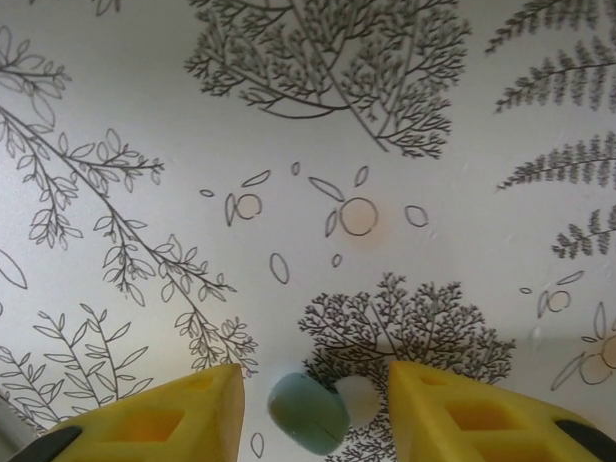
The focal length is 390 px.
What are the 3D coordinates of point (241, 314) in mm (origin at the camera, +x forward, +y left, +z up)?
(97, 16, -21)

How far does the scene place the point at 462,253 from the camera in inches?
3.76

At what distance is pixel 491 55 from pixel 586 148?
0.106 ft

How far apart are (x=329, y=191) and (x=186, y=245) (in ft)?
0.118

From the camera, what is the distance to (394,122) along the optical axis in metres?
0.088

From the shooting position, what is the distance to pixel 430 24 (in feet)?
0.273

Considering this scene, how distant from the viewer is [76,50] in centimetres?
8.1

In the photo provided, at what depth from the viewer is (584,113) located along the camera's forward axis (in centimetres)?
8.9

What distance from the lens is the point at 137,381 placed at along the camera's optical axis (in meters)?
0.100

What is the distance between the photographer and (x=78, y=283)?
0.305 ft

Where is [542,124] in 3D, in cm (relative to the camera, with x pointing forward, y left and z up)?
(8.9, -5.4, 2.5)

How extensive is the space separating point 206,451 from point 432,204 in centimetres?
6.9

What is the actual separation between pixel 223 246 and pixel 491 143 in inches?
2.64

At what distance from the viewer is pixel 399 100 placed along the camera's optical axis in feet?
0.284
